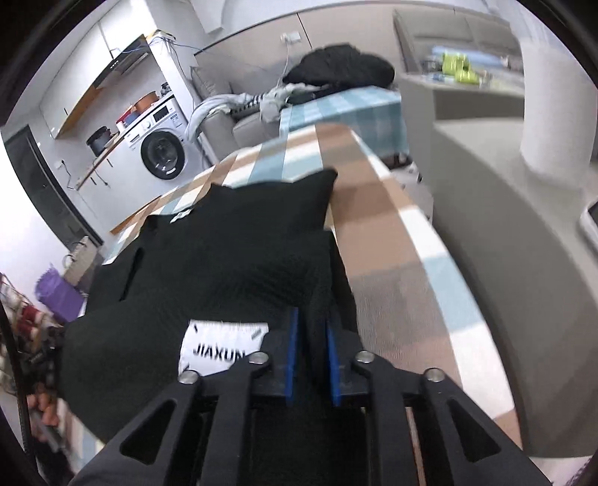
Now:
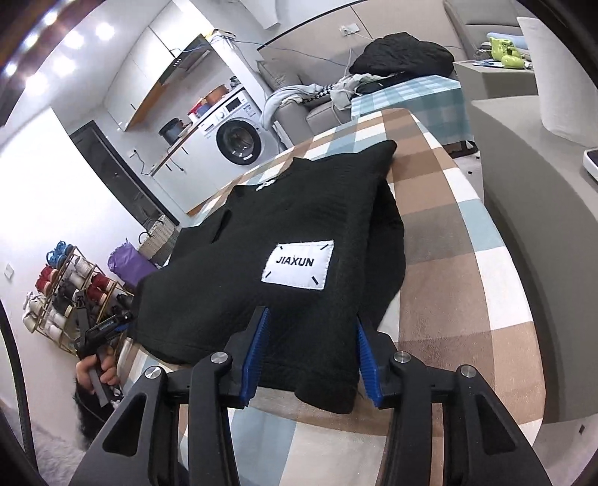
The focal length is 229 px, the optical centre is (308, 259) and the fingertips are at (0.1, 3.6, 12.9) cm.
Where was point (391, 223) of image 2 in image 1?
[339, 297]
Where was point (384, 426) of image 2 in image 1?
out of view
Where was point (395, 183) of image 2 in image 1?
[338, 227]
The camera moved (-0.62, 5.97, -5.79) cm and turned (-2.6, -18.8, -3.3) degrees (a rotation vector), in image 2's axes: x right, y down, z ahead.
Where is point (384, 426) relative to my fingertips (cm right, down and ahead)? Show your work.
Same point in image 1: out of view, so can't triangulate
Depth by eye ~ 11.1 cm
Right of the camera ~ 4.8 cm
Down from the camera ~ 10.6 cm
Offset = (right, down, depth) - fingertips = (4.8, 10.6, 11.1) - (0.1, 3.6, 12.9) = (4.7, 7.0, -1.8) cm
Would the fingertips close on that exact spot? no
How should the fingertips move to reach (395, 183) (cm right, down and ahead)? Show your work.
Same point in image 1: (338, 227)
Lens distortion: too large to triangulate
Depth by eye ~ 26.6 cm
Right of the camera ~ 11.2 cm
Down from the camera ~ -9.7 cm
Offset = (right, down, depth) - fingertips = (11.2, -9.7, 26.6) - (0.1, 3.6, 12.9) = (11.1, -13.3, 13.7) cm
Would the fingertips close on that exact spot? no
